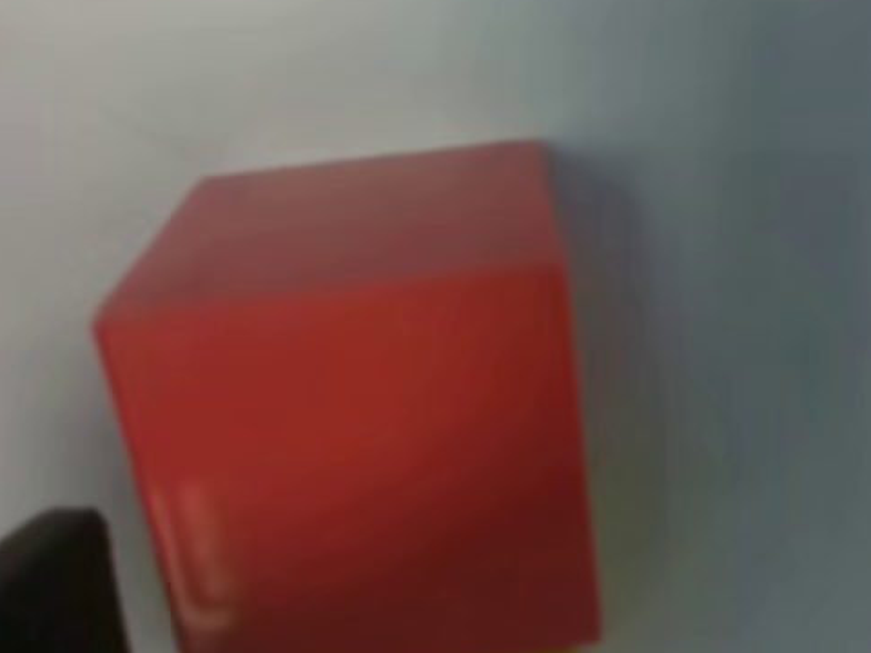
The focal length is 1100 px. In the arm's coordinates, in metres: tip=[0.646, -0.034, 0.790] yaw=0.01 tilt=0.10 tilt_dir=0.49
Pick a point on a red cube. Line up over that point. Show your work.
Red cube: at (363, 410)
Going straight down, the gripper lands at: (545, 539)
Error right in the image ≈ -0.019 m
Error up in the image ≈ 0.020 m
Image right, in the arm's axes = (cos(yaw), sin(yaw)) = (cos(0.01), sin(0.01)) = (1.000, 0.010)
Image up, in the arm's axes = (-sin(yaw), cos(yaw)) = (-0.010, 1.000)
Move = error right × image right + error up × image up = -0.019 × (1.000, 0.010) + 0.020 × (-0.010, 1.000) = (-0.019, 0.020) m
Goal = tip + move = (0.646, -0.034) + (-0.019, 0.020) = (0.627, -0.014) m
Length of the move = √((-0.019)² + 0.020²) = 0.028 m
Lined up to begin with (within 0.02 m)? 0.028 ≥ 0.02, so no
